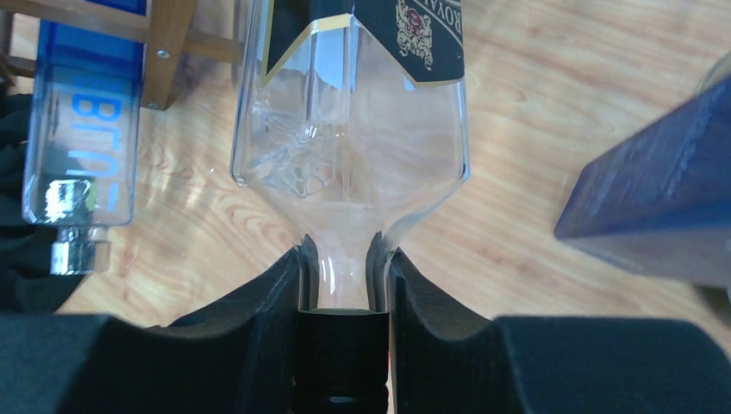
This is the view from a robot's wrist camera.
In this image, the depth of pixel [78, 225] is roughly 25.5 centimeters.
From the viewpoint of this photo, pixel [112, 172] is 26.0 centimeters away.
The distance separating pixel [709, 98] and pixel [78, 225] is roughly 34.7 centimeters.
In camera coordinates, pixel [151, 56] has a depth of 25.2 centimeters.
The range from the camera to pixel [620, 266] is 24.0 centimeters.
